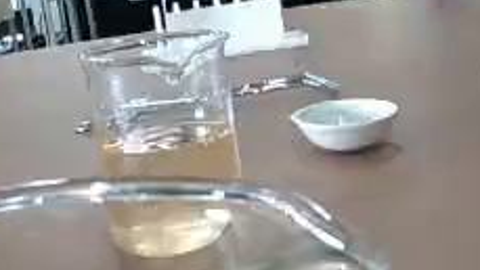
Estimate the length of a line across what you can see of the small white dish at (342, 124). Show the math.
True size ~ 5.7 cm
Edge pixels: (298, 125), (390, 125)
Size in the image = 390 - 298 = 92 px
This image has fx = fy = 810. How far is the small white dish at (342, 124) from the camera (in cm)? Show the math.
Depth = focal length * true size / size in the image = 810 * 5.7 / 92 = 50.2 cm
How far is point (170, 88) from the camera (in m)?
0.385
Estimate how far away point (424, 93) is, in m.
0.660
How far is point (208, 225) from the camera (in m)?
0.165
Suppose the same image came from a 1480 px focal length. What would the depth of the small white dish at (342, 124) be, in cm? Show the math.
Depth = focal length * true size / size in the image = 1480 * 5.7 / 92 = 91.7 cm
